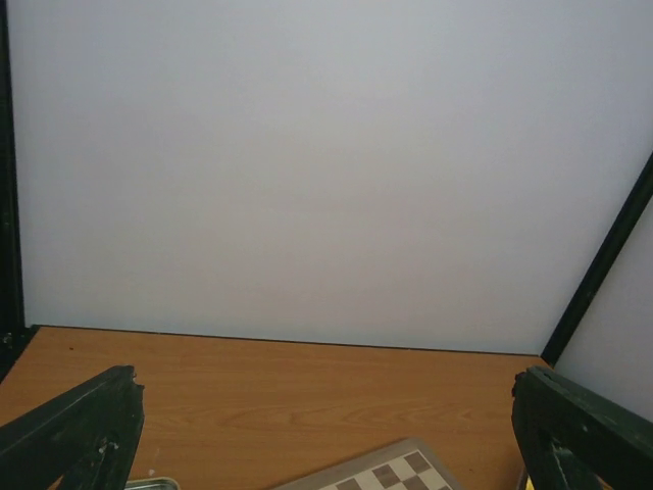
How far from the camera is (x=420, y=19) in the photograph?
62.8 centimetres

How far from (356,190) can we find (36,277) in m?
0.570

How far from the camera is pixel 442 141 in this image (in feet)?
2.382

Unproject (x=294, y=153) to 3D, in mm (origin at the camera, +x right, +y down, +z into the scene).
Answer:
(-49, -156, 675)

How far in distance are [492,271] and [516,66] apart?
418 millimetres

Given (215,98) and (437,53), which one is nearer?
(215,98)

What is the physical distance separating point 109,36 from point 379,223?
52.2cm

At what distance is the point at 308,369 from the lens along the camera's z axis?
2.458ft

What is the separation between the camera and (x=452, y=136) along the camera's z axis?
2.384 ft

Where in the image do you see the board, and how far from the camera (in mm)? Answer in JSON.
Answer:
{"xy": [398, 474], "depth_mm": 551}

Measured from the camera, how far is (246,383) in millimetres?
677

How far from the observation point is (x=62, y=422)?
0.067 metres

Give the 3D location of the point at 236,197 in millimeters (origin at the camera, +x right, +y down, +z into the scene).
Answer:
(-149, -83, 685)

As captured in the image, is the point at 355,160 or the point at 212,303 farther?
the point at 212,303

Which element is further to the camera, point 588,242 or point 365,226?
point 588,242

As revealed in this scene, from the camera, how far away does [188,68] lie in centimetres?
58.5

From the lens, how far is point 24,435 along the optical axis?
0.061m

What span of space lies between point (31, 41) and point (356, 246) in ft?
1.935
